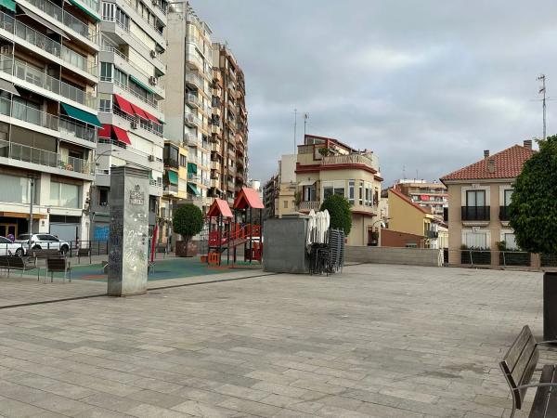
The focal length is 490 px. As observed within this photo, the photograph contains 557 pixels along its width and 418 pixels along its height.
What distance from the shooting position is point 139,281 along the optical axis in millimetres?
12703

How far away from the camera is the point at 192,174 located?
218 feet

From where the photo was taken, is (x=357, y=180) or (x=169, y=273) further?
(x=357, y=180)

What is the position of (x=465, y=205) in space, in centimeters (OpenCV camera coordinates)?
(1543, -27, 4038)

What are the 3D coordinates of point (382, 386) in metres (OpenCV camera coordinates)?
(1.09, 1.87, 5.15)

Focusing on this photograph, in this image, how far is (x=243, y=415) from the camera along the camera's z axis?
4.25 meters

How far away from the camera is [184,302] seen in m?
11.6

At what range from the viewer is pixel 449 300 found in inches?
530

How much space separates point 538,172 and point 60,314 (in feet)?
28.8

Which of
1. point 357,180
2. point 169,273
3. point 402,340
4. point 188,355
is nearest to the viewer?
point 188,355

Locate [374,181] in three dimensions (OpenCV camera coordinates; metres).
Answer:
(9.97, -2.84, 50.81)

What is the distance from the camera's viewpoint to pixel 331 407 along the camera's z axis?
450 centimetres

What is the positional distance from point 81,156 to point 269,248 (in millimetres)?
27376

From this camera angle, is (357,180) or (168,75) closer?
(357,180)

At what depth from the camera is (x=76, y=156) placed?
1670 inches

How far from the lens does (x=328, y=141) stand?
53.2m

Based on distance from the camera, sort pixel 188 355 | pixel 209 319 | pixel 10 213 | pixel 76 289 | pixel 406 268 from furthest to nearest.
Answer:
pixel 10 213 > pixel 406 268 > pixel 76 289 > pixel 209 319 > pixel 188 355

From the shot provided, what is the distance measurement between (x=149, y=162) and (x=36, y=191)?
16016 millimetres

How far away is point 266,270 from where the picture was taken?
890 inches

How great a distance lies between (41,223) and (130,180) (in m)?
28.7

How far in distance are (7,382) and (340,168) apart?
143ft

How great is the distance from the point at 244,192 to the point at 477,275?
501 inches

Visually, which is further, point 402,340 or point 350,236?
point 350,236
